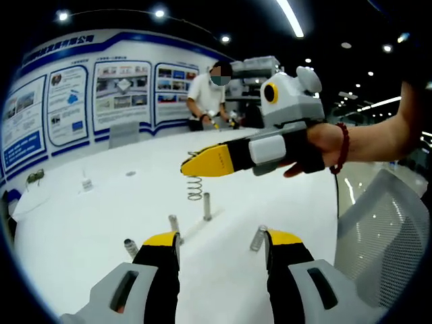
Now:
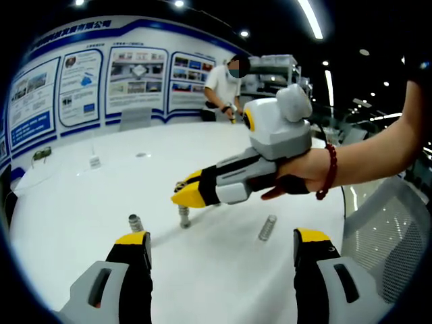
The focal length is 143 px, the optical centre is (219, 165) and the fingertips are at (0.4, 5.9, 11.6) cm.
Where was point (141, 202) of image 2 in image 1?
[135, 224]
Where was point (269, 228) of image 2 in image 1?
[260, 238]
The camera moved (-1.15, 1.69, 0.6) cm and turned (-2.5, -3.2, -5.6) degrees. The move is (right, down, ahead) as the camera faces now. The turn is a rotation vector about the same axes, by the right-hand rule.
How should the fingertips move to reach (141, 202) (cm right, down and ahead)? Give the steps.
Match in image 1: (135, 224)
Lens distortion: too large to triangulate
Estimated depth ~ 24.2 cm
Right of the camera ~ -15.2 cm
Down from the camera ~ 7.3 cm
Offset = (right, down, depth) - fingertips = (-15.2, 7.3, 24.2) - (0.4, 5.9, 11.6) = (-15.6, 1.4, 12.6) cm
Between the fingers? no
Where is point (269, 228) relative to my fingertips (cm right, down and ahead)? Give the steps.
Match in image 1: (260, 238)
Lens distortion: too large to triangulate
Estimated depth ~ 20.2 cm
Right of the camera ~ 7.9 cm
Down from the camera ~ 10.1 cm
Offset = (right, down, depth) - fingertips = (7.9, 10.1, 20.2) - (0.4, 5.9, 11.6) = (7.5, 4.2, 8.6) cm
Between the fingers? no
